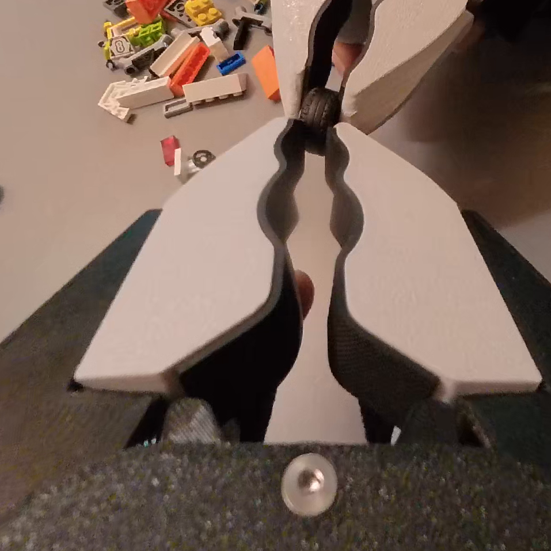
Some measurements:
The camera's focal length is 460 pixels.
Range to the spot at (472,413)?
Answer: about 2.5 inches
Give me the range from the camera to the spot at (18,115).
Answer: about 11.5 inches
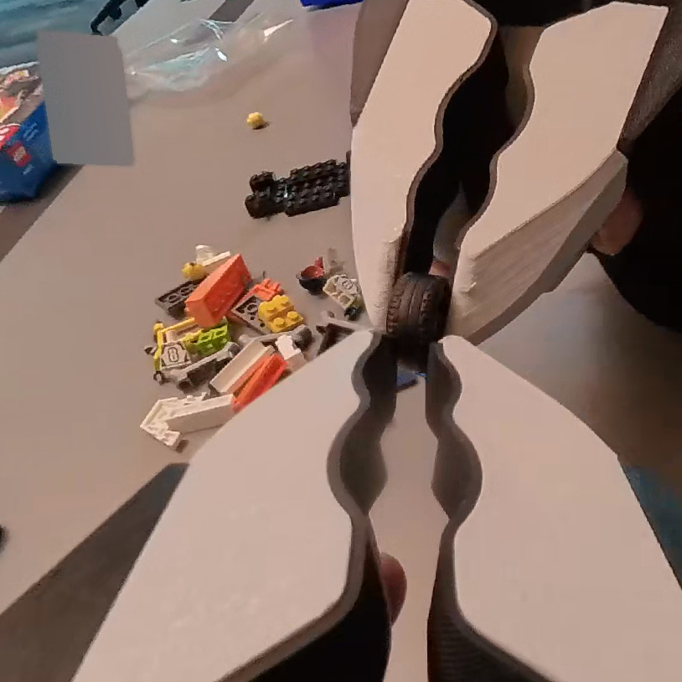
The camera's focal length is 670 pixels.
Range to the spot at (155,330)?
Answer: about 14.7 inches
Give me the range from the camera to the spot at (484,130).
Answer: about 7.2 inches
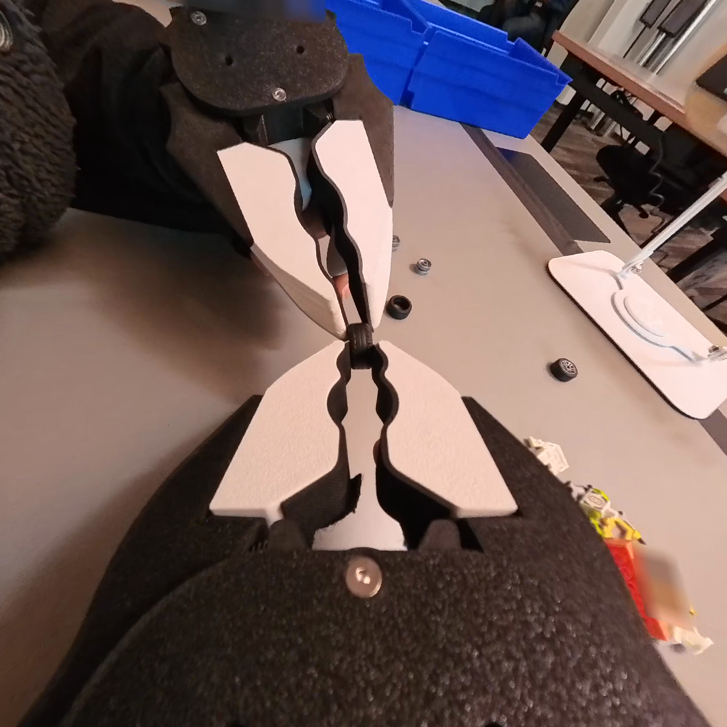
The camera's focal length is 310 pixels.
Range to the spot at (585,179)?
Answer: about 111.4 inches
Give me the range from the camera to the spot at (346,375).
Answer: about 4.7 inches
